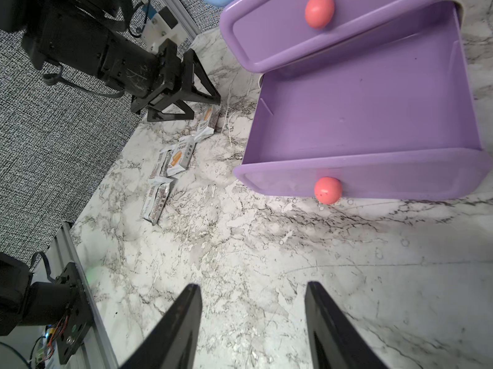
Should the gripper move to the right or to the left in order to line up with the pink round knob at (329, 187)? right
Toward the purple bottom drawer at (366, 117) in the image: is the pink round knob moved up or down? up
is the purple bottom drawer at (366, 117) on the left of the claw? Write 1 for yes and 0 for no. 0
